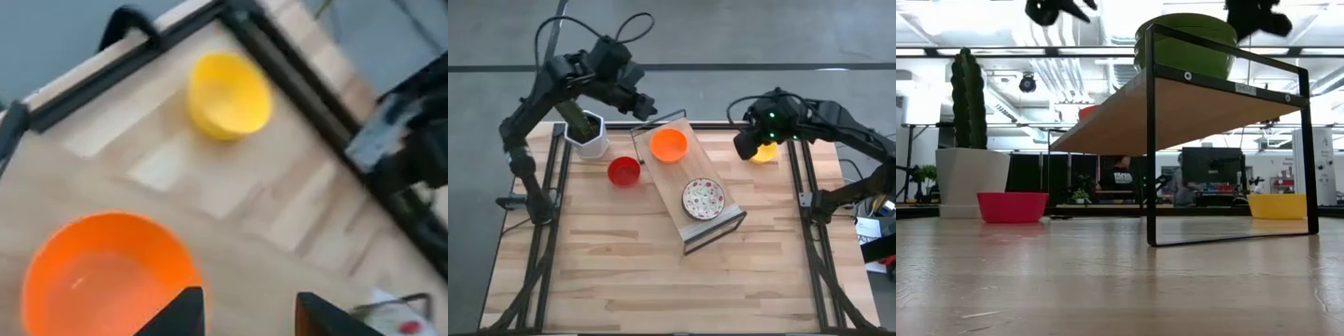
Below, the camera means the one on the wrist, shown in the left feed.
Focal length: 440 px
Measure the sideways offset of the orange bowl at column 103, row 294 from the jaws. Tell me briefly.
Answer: 0.093 metres to the left, roughly.
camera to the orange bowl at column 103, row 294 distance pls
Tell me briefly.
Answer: Roughly 0.318 metres.
